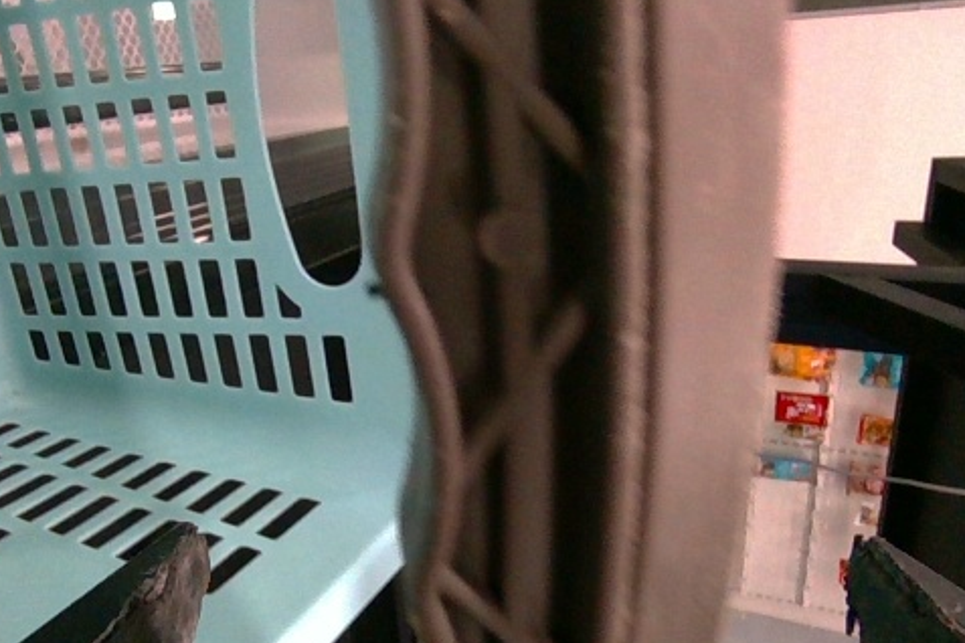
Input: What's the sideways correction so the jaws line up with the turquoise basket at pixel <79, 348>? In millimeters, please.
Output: 162 mm left
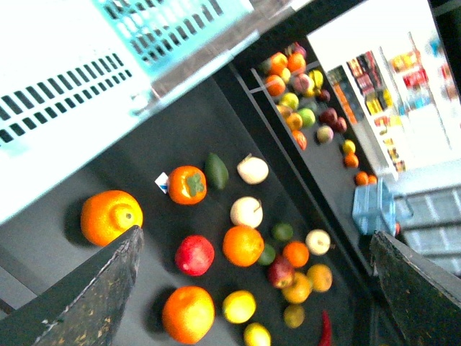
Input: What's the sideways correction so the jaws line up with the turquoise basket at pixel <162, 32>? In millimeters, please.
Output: 103 mm left
